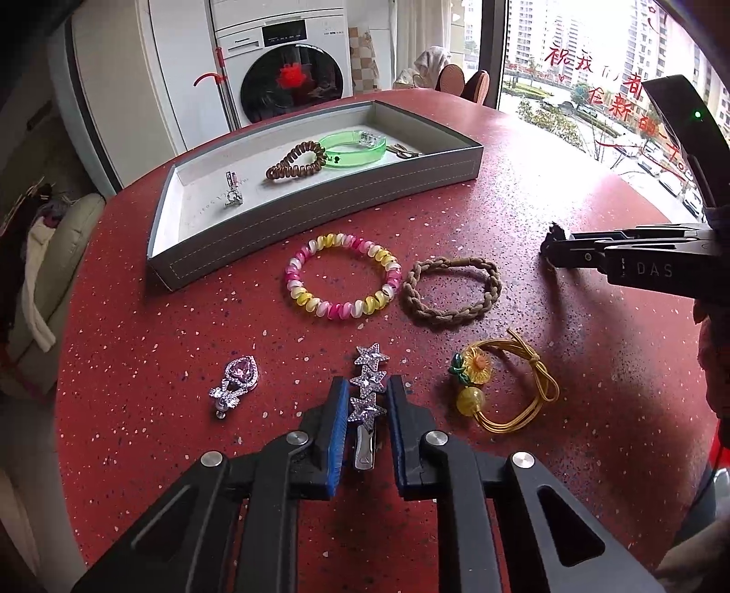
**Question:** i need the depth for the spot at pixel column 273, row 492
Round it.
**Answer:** roughly 6 cm

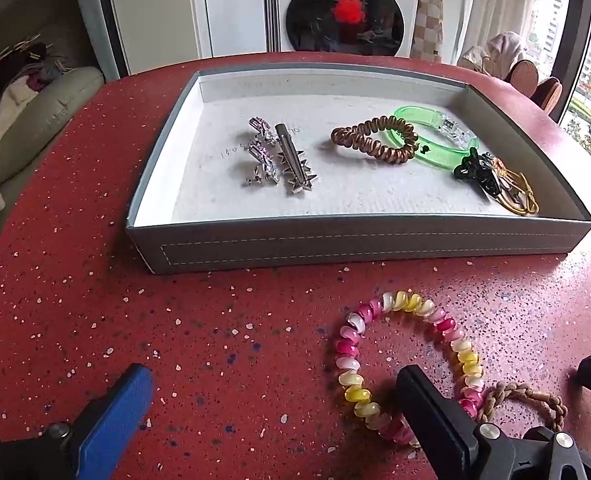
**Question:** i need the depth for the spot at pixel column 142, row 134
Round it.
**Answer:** roughly 24 cm

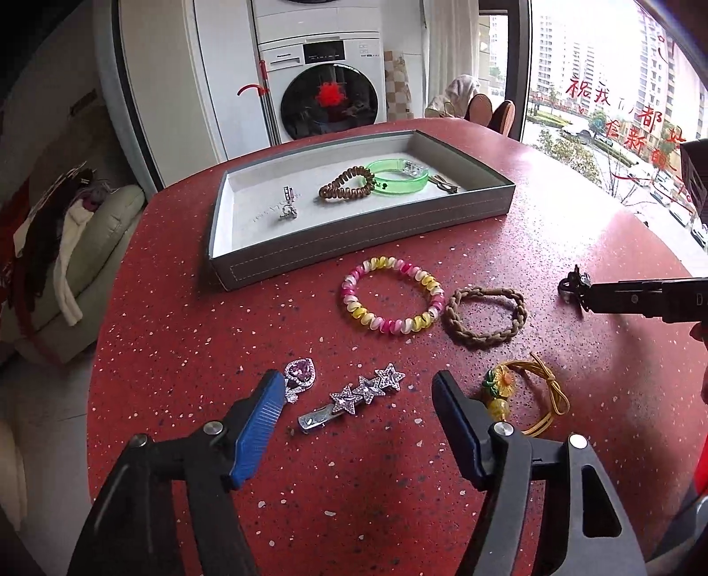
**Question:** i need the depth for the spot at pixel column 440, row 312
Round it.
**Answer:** roughly 18 cm

